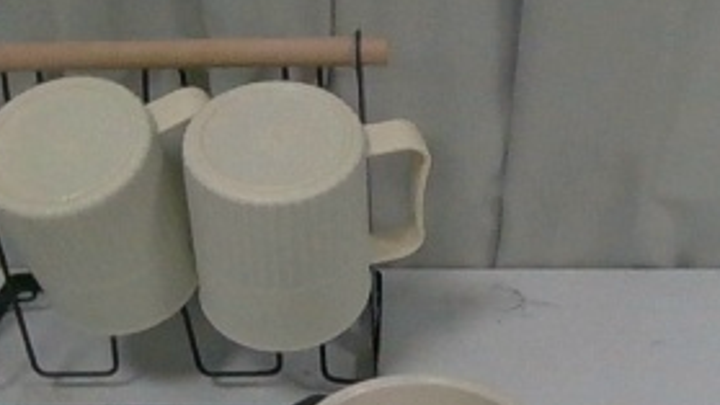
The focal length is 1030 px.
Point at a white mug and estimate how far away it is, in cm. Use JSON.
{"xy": [76, 166], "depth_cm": 42.0}
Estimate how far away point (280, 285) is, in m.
0.436
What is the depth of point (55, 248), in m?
0.427
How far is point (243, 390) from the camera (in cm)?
52.8
